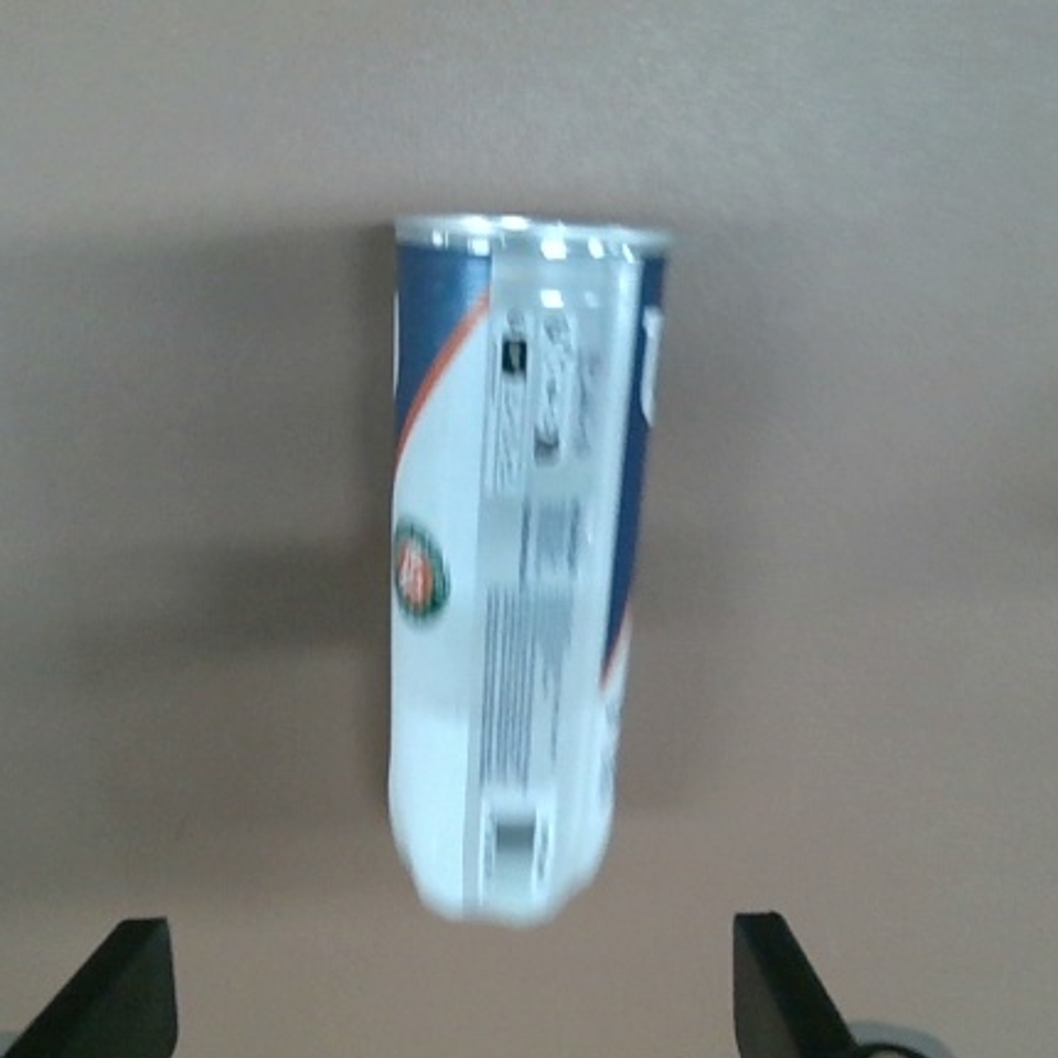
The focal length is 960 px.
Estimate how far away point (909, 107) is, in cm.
27.1
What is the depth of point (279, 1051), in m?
0.41
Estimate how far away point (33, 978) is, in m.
0.40
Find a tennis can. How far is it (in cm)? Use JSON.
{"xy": [517, 569], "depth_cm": 25.2}
